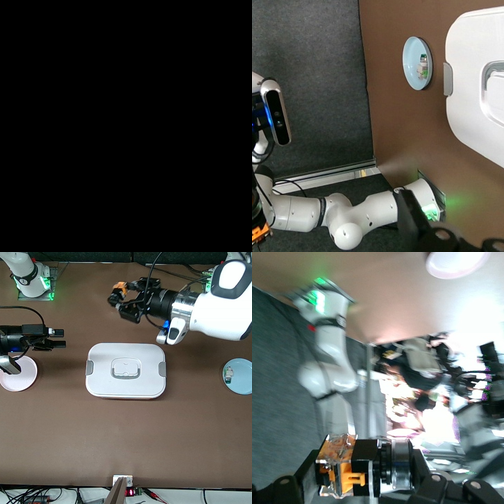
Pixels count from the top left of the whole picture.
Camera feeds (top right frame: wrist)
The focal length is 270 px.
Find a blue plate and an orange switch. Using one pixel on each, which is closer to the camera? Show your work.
Blue plate: at (416, 63), depth ≈ 91.7 cm
Orange switch: at (253, 233), depth ≈ 35.9 cm
Compare the depths: 35.9 < 91.7
Closer to the camera: orange switch
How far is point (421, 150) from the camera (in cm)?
101.8
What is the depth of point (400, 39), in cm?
105.6
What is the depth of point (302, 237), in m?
1.20
